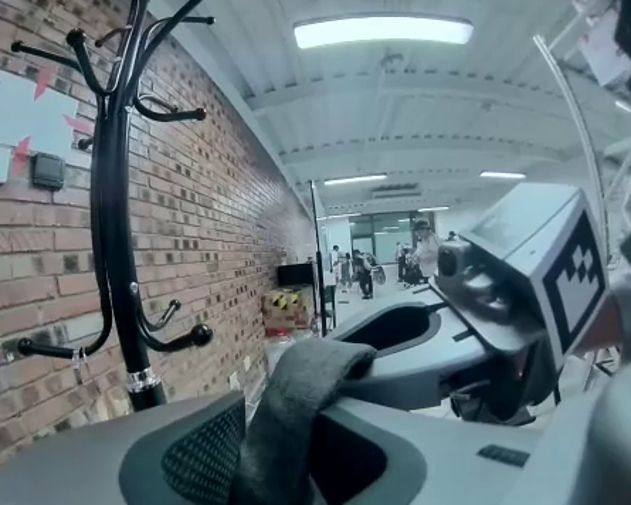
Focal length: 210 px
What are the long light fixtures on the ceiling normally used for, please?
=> Lighting the room.
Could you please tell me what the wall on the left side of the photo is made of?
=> The wall on the left is made of bricks.
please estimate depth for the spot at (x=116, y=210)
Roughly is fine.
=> About 0.2 m.
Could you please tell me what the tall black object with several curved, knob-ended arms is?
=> It is a coat rack.
